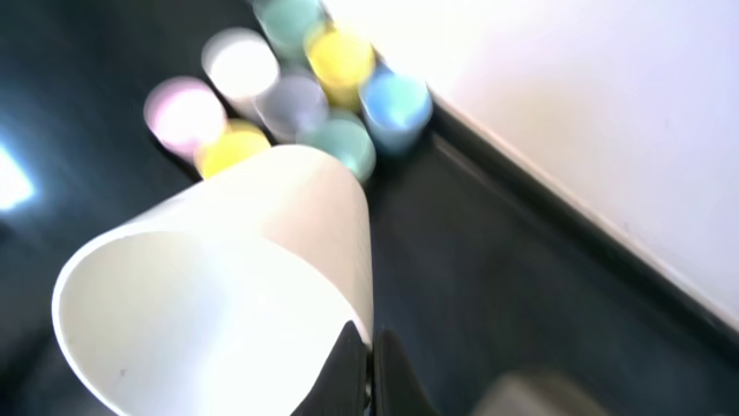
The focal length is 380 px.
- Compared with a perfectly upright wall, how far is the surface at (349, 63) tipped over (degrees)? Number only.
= 86
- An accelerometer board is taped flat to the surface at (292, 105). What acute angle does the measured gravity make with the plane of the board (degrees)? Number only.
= 87
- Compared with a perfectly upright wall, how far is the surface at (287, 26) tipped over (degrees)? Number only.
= 89
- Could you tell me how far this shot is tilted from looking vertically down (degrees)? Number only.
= 18
